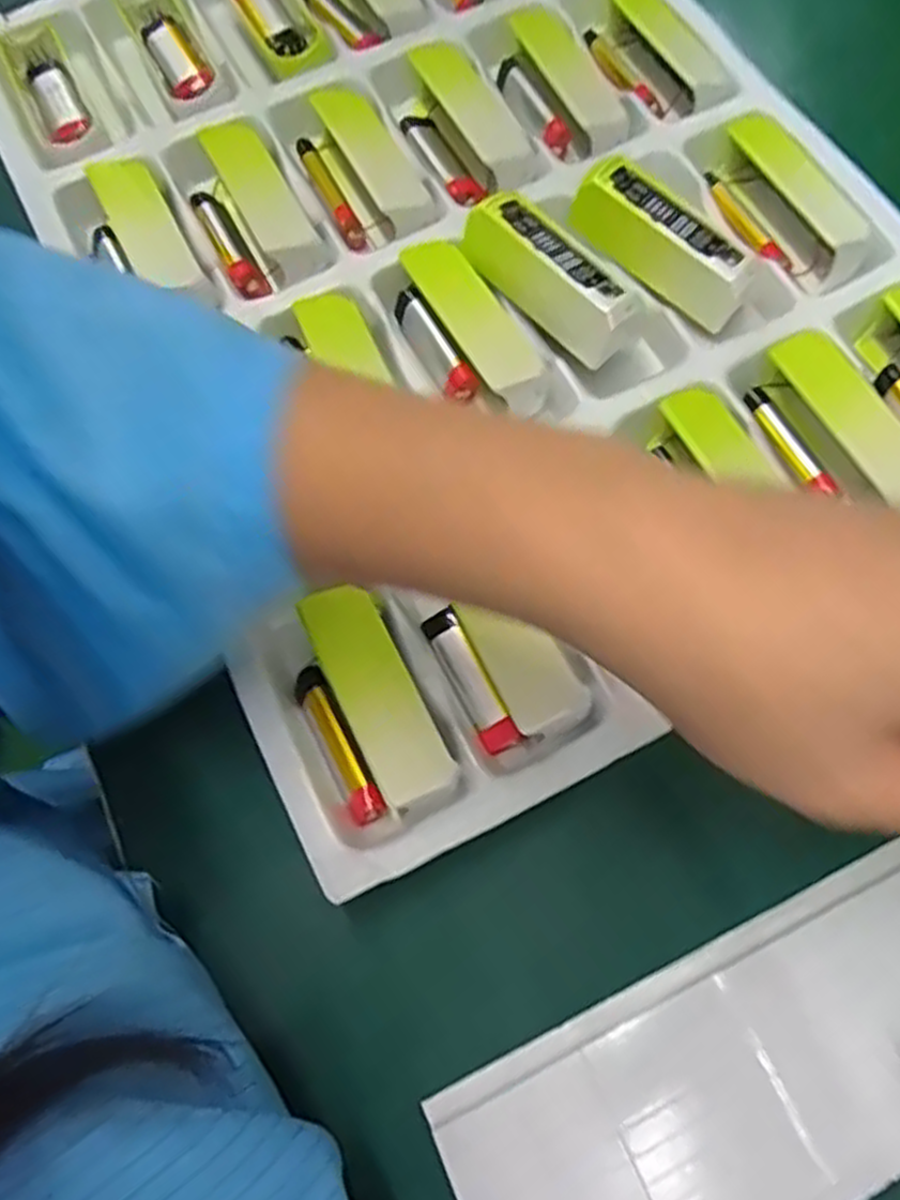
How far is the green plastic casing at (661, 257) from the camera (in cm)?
33.4
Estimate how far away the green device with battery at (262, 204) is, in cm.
35.8
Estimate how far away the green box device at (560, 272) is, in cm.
32.8
